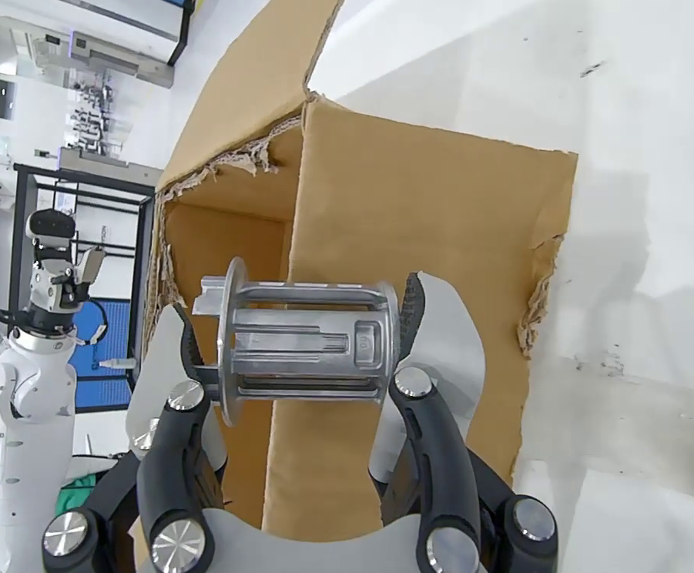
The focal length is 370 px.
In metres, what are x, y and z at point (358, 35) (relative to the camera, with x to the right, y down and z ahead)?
(0.007, -0.254, 0.383)

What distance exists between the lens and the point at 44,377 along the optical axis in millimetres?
449

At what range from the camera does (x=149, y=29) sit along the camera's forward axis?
367.2 cm

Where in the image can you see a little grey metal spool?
(310, 342)

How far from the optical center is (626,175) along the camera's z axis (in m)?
0.197

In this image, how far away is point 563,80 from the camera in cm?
22.5

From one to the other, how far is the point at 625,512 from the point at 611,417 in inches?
1.83

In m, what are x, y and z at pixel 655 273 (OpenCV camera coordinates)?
(0.150, -0.006, 0.184)

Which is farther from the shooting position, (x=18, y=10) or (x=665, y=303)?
(x=18, y=10)

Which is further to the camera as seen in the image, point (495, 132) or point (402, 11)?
point (402, 11)

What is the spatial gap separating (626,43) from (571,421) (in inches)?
8.16

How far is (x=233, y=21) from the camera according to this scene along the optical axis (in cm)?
278.6

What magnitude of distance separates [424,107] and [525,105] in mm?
91

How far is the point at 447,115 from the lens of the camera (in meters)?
0.292

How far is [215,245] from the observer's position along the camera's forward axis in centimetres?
35.2

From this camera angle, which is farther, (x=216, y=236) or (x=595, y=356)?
(x=216, y=236)

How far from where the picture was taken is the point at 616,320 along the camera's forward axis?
0.196m

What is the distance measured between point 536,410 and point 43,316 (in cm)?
55.3
